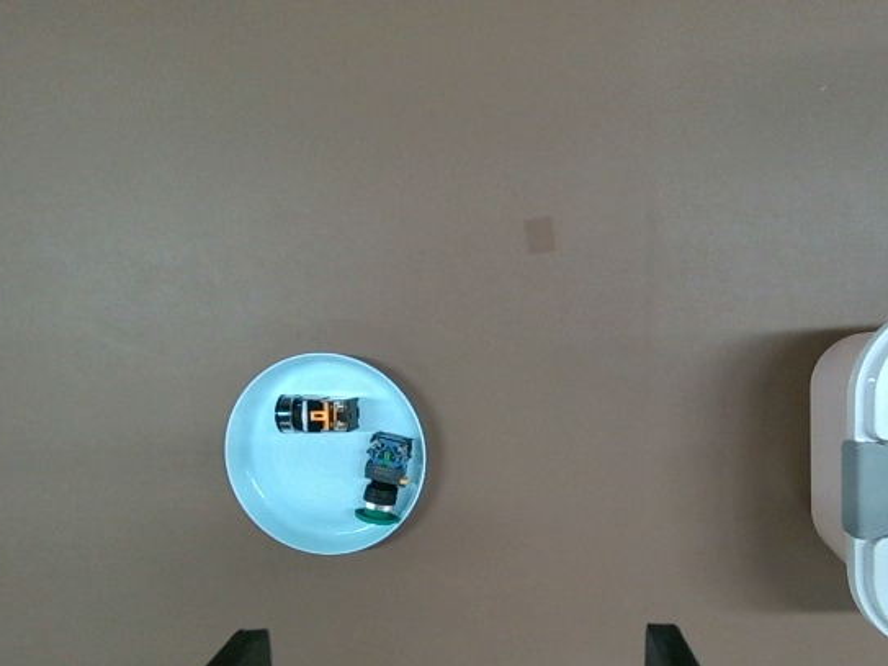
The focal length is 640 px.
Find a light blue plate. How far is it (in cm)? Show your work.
Position in the image: (298, 483)
Edge pixels: (226, 454), (426, 454)
Size in the image = 426 - 226 = 200 px
True size ≈ 18.3 cm
Depth = focal length · true size / size in the image = 640 · 18.3 / 200 = 58.6 cm
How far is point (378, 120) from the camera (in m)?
0.553
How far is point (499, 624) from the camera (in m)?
0.596
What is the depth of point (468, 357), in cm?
57.1
